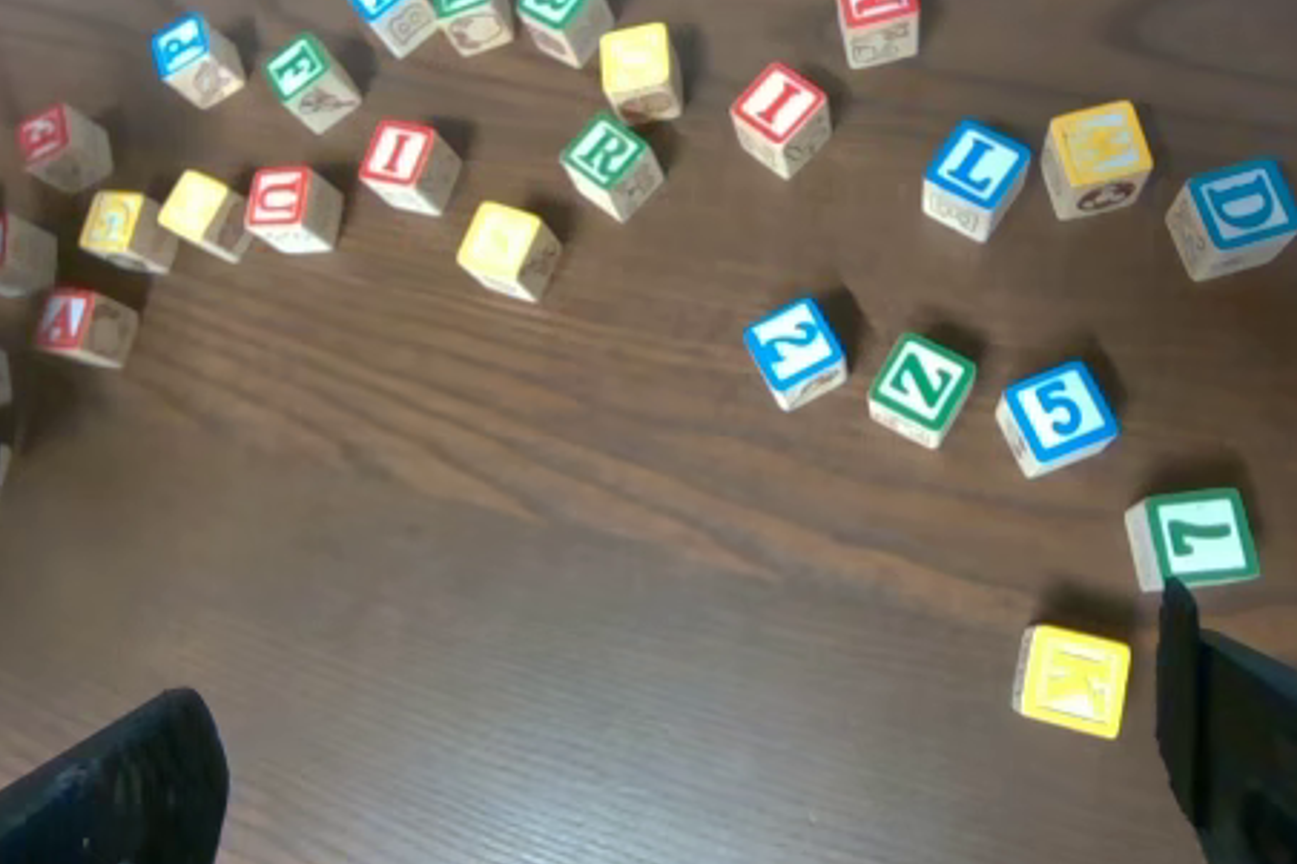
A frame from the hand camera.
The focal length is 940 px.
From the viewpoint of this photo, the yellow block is 12.0 in away.
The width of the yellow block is 1.4 in.
